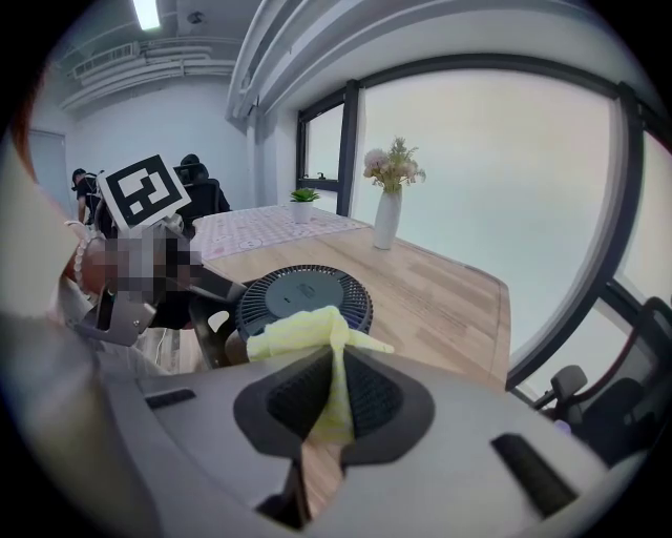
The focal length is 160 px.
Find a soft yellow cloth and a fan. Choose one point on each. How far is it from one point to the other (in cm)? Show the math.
Soft yellow cloth: at (320, 328), depth ~ 12.1 cm
Fan: at (290, 290), depth ~ 16.2 cm
Offset across the image ~ 4.4 cm
Depth offset = 16.2 - 12.1 = 4.1 cm
Total distance = sqrt(offset across the image**2 + depth offset**2) = sqrt(4.4**2 + 4.1**2) = 6.0 cm
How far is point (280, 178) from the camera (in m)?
1.791
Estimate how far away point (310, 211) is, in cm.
69.6
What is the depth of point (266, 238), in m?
0.531
